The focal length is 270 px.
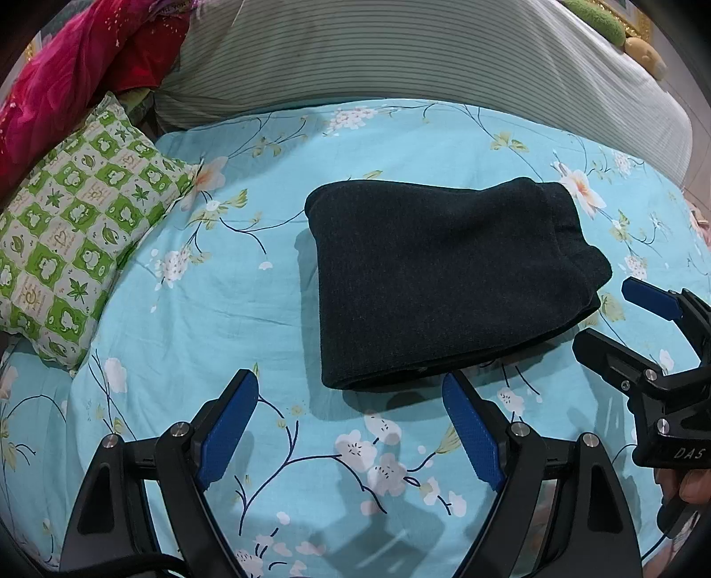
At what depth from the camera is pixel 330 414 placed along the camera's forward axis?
17.6cm

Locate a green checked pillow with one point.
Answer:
(76,240)

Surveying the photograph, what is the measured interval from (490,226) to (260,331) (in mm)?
195

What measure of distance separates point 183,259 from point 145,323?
8.0 centimetres

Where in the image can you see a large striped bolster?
[400,58]

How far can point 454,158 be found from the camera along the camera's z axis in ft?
1.009

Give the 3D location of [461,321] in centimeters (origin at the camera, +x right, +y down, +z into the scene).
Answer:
(6.1, 1.2, 14.4)

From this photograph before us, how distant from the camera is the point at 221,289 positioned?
0.233m

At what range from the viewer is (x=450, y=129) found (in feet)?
1.072

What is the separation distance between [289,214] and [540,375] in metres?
0.281

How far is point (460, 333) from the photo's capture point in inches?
5.51

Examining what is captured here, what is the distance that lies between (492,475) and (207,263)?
0.279 meters

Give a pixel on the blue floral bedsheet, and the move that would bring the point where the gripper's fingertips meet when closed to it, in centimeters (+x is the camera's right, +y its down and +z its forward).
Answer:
[231,303], offset (-10.6, -3.2, 9.6)

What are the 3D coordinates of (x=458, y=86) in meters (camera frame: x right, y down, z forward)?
(0.180, -0.358, 0.331)

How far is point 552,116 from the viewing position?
1.088 feet

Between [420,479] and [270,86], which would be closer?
[420,479]

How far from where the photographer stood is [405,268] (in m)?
0.167

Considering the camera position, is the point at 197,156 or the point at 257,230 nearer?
the point at 257,230

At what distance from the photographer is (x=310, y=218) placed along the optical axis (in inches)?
8.24

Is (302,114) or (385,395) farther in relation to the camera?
(302,114)
